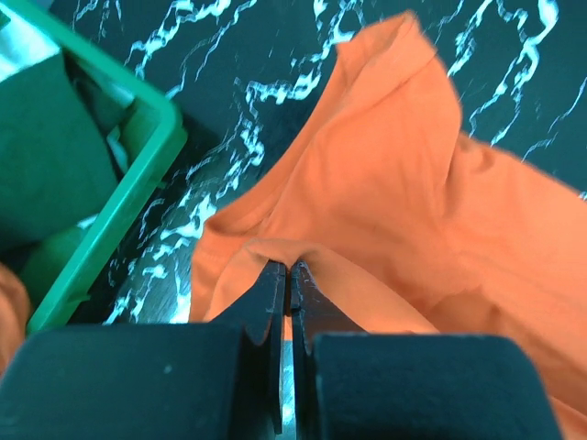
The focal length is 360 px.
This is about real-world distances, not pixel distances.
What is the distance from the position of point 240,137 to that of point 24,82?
0.169 m

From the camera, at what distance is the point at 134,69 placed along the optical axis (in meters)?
0.325

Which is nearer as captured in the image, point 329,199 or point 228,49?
point 329,199

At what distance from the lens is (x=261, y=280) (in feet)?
0.375

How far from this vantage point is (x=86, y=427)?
0.094ft

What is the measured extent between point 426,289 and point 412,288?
1.1cm

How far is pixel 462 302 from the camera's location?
28.9 cm

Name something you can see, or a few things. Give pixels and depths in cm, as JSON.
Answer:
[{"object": "dark green shirt", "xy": [46, 156], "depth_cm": 28.9}]

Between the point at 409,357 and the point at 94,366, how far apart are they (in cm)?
2.8

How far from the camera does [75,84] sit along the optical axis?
10.92 inches

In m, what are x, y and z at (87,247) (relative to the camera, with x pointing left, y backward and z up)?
(0.155, -0.264, -0.018)

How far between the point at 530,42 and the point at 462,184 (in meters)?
0.132

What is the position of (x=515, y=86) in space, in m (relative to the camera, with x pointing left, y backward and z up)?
(-0.181, -0.290, 0.112)

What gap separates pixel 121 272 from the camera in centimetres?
32.8

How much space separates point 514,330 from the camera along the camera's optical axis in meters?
0.288

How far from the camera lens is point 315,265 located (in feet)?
0.609

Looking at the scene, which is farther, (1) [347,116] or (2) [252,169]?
(2) [252,169]

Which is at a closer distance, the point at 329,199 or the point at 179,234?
the point at 329,199
